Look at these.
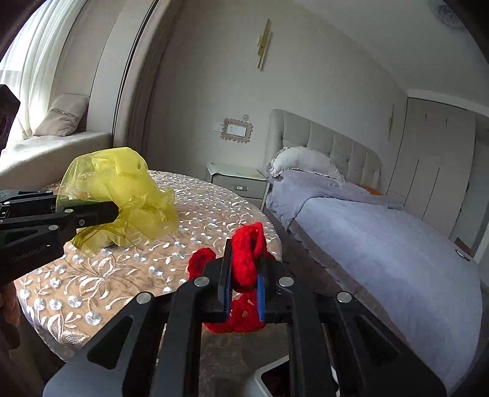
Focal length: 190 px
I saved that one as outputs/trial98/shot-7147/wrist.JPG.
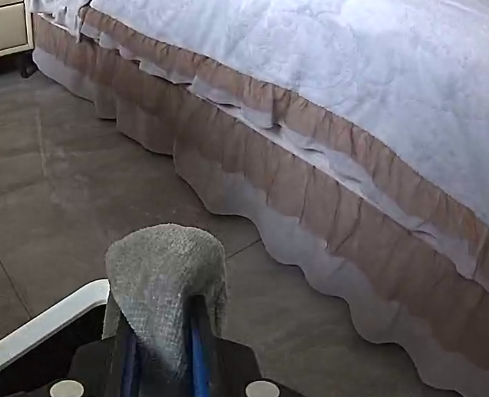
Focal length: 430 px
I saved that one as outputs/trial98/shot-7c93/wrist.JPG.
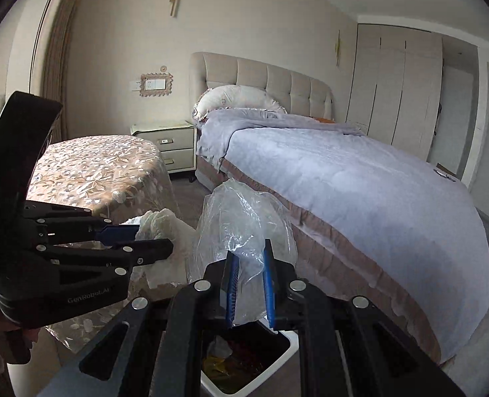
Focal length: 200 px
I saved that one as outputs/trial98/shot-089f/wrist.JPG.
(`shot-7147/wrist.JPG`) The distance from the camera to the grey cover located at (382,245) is 68 cm.
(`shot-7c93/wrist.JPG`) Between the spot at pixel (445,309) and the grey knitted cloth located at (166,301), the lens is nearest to the grey knitted cloth located at (166,301).
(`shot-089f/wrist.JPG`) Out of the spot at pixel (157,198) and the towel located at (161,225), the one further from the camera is the spot at pixel (157,198).
